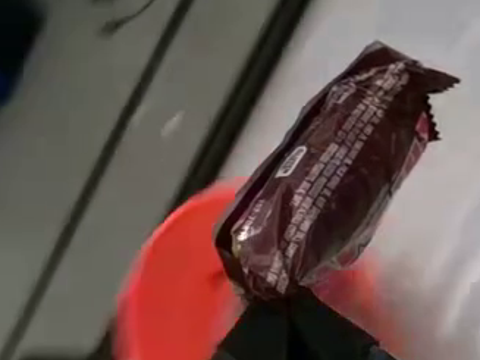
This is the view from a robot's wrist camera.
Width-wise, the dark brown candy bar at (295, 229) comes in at 2.6 cm.
